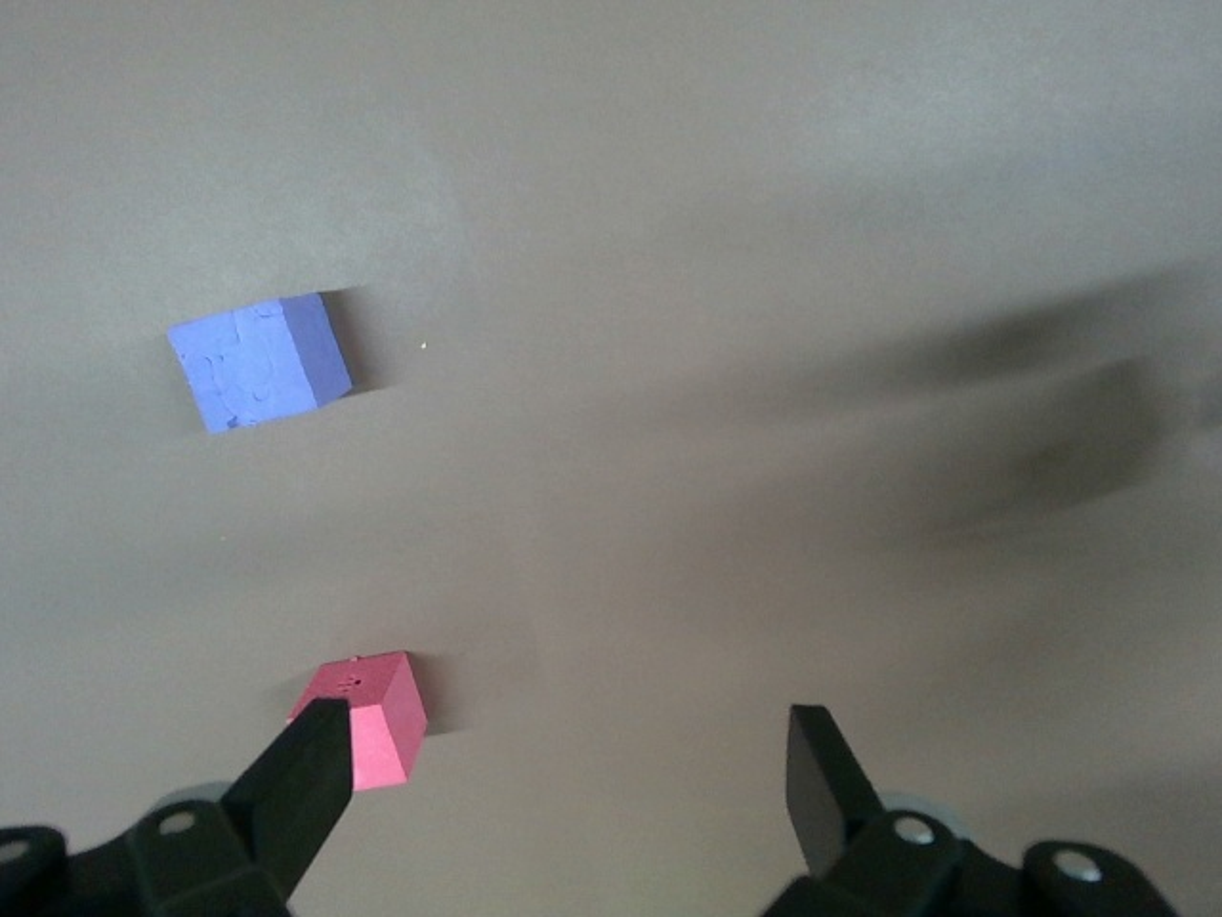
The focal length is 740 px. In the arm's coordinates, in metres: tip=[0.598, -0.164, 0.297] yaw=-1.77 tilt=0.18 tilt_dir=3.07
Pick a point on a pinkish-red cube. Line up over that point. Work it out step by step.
Pinkish-red cube: at (373, 711)
Spot straight below the gripper: (588, 440)
Offset right in the picture ≈ -0.133 m
Offset up in the picture ≈ -0.152 m
Picture right, in the arm's axes = (cos(yaw), sin(yaw)) = (cos(-1.77), sin(-1.77)) = (-0.198, -0.980)
Picture up, in the arm's axes = (-sin(yaw), cos(yaw)) = (0.980, -0.198)
Move = offset right × picture right + offset up × picture up = -0.133 × (-0.198, -0.980) + (-0.152) × (0.980, -0.198) = (-0.123, 0.160) m
Goal = tip + move = (0.598, -0.164) + (-0.123, 0.160) = (0.475, -0.004) m
Length of the move = √((-0.123)² + 0.160²) = 0.202 m
Lined up to begin with (within 0.02 m)? 0.202 ≥ 0.02, so no
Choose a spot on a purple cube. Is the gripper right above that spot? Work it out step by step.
Purple cube: at (258, 362)
Spot straight below the gripper: (588, 440)
Offset right in the picture ≈ -0.168 m
Offset up in the picture ≈ 0.060 m
Picture right, in the arm's axes = (cos(yaw), sin(yaw)) = (cos(-1.77), sin(-1.77)) = (-0.198, -0.980)
Picture up, in the arm's axes = (-sin(yaw), cos(yaw)) = (0.980, -0.198)
Move = offset right × picture right + offset up × picture up = -0.168 × (-0.198, -0.980) + 0.060 × (0.980, -0.198) = (0.092, 0.153) m
Goal = tip + move = (0.598, -0.164) + (0.092, 0.153) = (0.690, -0.011) m
Length of the move = √(0.092² + 0.153²) = 0.179 m
Lined up (within 0.02 m)? 0.179 ≥ 0.02, so no
